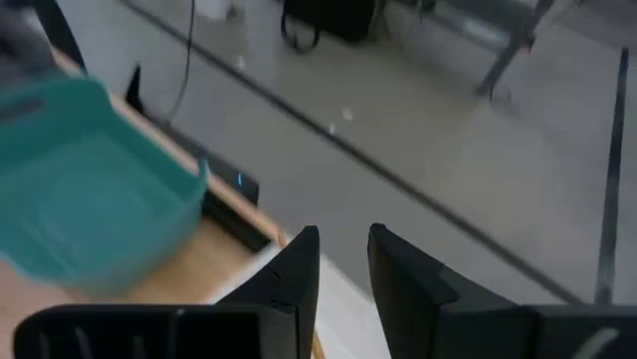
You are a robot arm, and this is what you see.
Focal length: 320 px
* **distance from fingertips to the teal bin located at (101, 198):** 31.8cm
